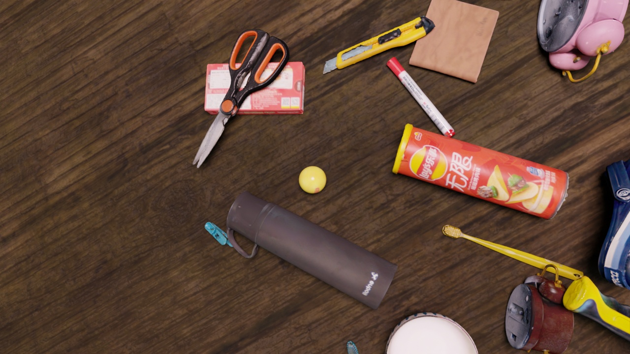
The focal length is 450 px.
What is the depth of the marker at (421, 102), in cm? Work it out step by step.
Opposite edges: (389, 59), (452, 137)
Actual size across the view ≈ 14.6 cm
Size in pixels = √((452 - 389)² + (137 - 59)²) = 100 px
Distance = focal length · actual size / size in pixels = 450 · 14.6 / 100 = 65.7 cm
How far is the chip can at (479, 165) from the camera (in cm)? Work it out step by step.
Opposite edges: (398, 147), (565, 198)
Actual size across the view ≈ 23.6 cm
Size in pixels = √((565 - 398)² + (198 - 147)²) = 175 px
Distance = focal length · actual size / size in pixels = 450 · 23.6 / 175 = 60.7 cm
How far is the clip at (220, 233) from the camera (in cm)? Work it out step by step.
Opposite edges: (206, 222), (232, 246)
Actual size across the view ≈ 5.4 cm
Size in pixels = √((232 - 206)² + (246 - 222)²) = 35 px
Distance = focal length · actual size / size in pixels = 450 · 5.4 / 35 = 69.4 cm
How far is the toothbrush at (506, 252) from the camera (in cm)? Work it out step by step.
Opposite edges: (442, 228), (581, 277)
Actual size across the view ≈ 20.1 cm
Size in pixels = √((581 - 442)² + (277 - 228)²) = 147 px
Distance = focal length · actual size / size in pixels = 450 · 20.1 / 147 = 61.5 cm
